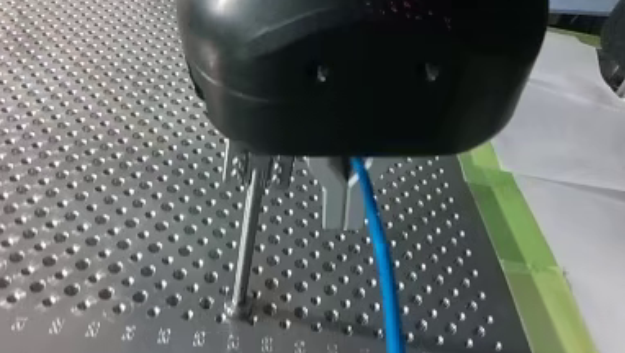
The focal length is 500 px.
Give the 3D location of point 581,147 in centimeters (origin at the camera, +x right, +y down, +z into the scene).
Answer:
(29.8, -3.2, 55.9)

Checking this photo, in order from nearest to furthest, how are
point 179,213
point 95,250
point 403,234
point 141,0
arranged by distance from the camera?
1. point 95,250
2. point 179,213
3. point 403,234
4. point 141,0

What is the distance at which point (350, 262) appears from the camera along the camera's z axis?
13.99 inches

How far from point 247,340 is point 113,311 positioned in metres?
0.081

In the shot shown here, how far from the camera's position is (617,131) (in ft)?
2.037

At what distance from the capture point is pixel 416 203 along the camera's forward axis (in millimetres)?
421

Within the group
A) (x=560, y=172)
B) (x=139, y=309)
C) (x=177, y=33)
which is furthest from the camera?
(x=177, y=33)

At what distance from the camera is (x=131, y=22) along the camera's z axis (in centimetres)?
57.7

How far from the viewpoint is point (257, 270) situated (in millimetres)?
337

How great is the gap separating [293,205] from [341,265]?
66 mm

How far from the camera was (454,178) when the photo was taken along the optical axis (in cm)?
45.6

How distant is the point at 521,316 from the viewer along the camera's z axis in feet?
1.136

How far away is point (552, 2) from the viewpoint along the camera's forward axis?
0.858 meters

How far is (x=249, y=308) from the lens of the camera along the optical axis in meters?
0.304

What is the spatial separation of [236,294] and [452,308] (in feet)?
0.490

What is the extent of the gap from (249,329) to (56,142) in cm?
22.5

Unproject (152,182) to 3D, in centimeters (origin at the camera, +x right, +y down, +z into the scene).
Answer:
(-12.3, 0.4, 38.1)

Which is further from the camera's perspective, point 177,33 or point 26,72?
point 177,33

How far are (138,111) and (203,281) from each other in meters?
0.199

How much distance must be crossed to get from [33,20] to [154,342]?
1.383 feet

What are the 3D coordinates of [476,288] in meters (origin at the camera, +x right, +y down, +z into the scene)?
(0.119, 0.081, 0.359)

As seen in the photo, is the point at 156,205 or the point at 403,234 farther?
the point at 403,234

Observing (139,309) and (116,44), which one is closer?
(139,309)
